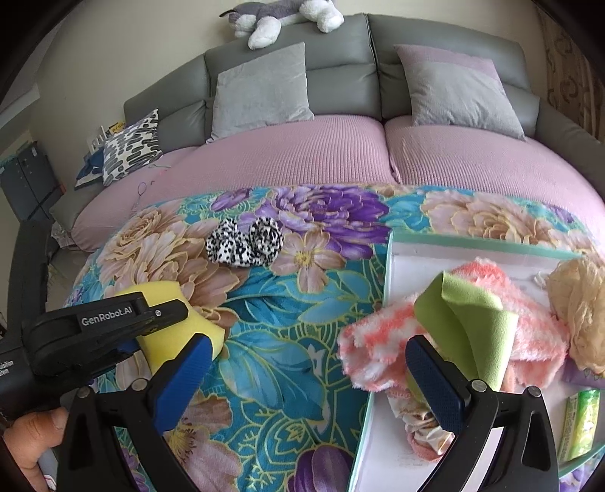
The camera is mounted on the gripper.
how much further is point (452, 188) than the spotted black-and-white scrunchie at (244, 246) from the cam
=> roughly 5.4 centimeters
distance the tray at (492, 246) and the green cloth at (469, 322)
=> roughly 14.2 centimeters
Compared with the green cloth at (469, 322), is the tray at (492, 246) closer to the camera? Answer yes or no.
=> no
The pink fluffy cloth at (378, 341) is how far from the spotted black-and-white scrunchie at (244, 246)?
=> roughly 17.5 centimeters
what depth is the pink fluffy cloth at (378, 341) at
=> roughly 12.2 centimeters
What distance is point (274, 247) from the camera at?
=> roughly 24.7 centimeters
